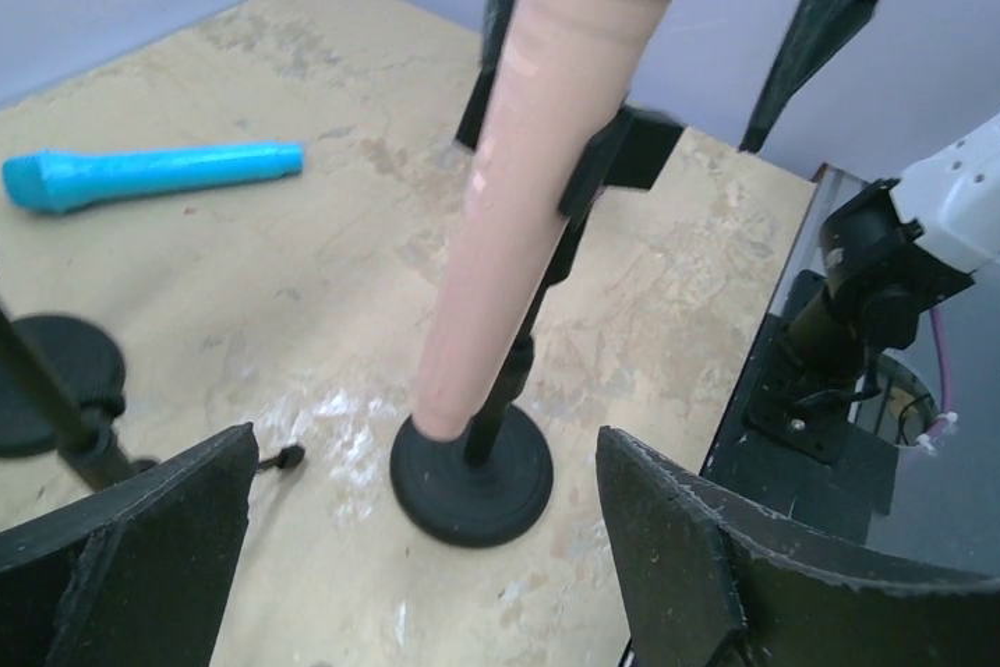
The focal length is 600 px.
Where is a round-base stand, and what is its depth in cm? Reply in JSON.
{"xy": [476, 505], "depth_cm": 37.9}
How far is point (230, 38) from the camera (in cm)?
69.5
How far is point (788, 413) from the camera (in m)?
0.455
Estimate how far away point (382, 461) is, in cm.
40.5
